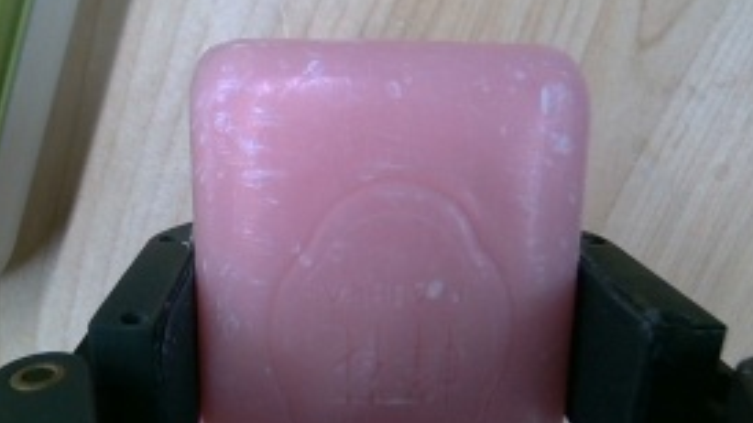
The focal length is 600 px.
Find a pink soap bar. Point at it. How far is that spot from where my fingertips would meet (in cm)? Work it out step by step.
Where the fingertips would meet: at (366, 269), depth ≈ 11.2 cm
Pink soap bar: at (388, 155), depth ≈ 6.6 cm
Forward = object depth - fingertip depth = 6.6 - 11.2 = -4.6 cm
Right of the fingertips ≈ -0.2 cm
Down from the fingertips ≈ -1.3 cm
Distance = √(forward² + right² + down²) = √((-4.6)² + (-0.2)² + (-1.3)²) = 4.8 cm
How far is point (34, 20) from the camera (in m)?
0.116
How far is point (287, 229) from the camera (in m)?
0.068
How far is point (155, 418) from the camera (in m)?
0.067
